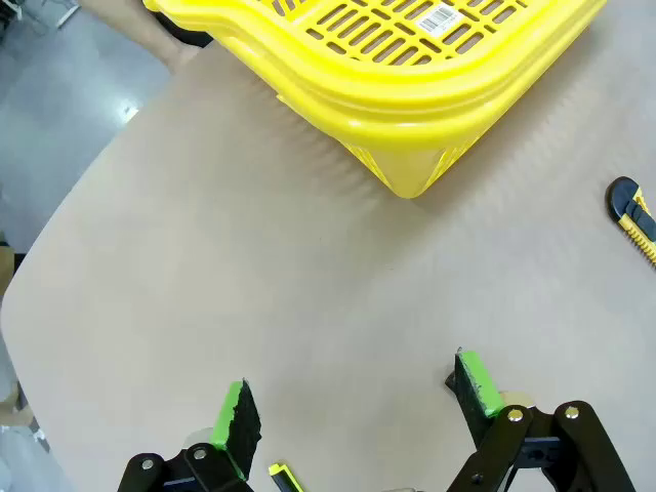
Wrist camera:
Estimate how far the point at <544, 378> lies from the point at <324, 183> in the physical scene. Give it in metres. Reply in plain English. Straight-line distance, the point at <324, 183> to the point at <544, 378>: 0.208 metres.
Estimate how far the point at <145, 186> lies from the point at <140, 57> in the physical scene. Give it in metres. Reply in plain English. Straight-line distance, the point at <140, 57> to the point at <145, 186>: 1.730 metres.
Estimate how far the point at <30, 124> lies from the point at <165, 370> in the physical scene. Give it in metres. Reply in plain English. Straight-line distance, the point at <165, 370> to the point at <30, 124>: 2.393 metres.
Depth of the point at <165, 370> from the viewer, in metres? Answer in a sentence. The distance between the lens and the point at <165, 370> is 0.267 metres.
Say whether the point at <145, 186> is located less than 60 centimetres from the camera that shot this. Yes.
